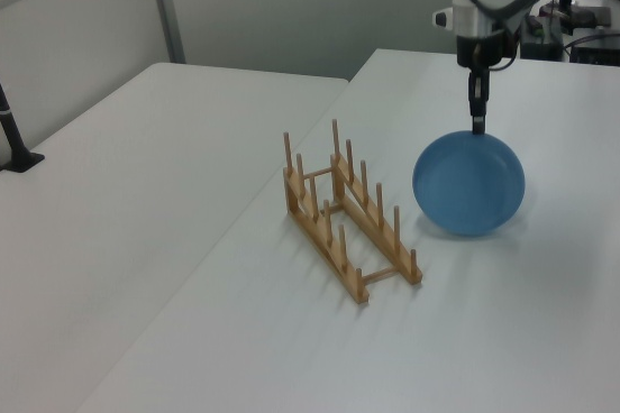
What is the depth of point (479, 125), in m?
1.222
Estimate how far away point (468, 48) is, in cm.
113.7
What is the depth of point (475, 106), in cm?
117.0
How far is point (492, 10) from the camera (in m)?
0.988
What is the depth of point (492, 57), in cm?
114.0
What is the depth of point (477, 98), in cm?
114.9
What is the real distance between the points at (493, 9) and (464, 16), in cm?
12.8
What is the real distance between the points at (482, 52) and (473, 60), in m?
0.019
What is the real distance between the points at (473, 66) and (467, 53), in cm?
2.4
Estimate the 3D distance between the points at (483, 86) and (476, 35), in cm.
9.1
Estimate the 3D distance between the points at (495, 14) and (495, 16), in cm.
0.7
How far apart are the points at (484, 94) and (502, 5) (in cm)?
19.6
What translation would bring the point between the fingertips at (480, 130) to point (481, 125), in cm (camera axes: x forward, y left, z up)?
-2.2, 0.3, 0.7
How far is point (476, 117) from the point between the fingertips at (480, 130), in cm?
3.7
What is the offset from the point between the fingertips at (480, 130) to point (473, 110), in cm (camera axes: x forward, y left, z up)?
-5.9, 2.4, 2.6
